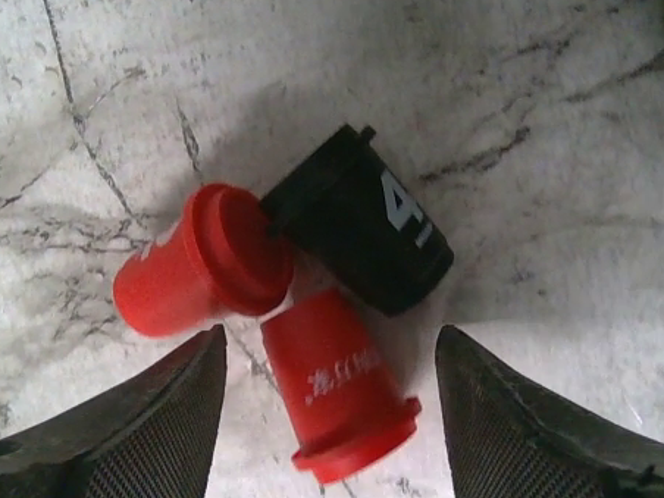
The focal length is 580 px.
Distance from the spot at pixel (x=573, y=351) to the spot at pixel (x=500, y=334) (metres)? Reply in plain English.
The vector from the spot at pixel (x=500, y=334) to the spot at pixel (x=573, y=351) has a length of 0.02 metres.
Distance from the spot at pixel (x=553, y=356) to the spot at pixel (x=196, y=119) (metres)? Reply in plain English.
The vector from the spot at pixel (x=196, y=119) to the spot at pixel (x=553, y=356) has a length of 0.12 metres.
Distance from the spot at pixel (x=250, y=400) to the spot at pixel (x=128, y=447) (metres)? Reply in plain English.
The vector from the spot at pixel (x=128, y=447) to the spot at pixel (x=250, y=400) has a length of 0.10 metres.
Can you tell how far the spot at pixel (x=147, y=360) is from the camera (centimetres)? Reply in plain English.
The range from the camera to the spot at pixel (x=147, y=360) is 18 centimetres.
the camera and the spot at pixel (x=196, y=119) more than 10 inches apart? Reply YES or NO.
NO
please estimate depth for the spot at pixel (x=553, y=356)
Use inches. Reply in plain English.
From the viewpoint of this photo, the spot at pixel (x=553, y=356) is 6 inches away.
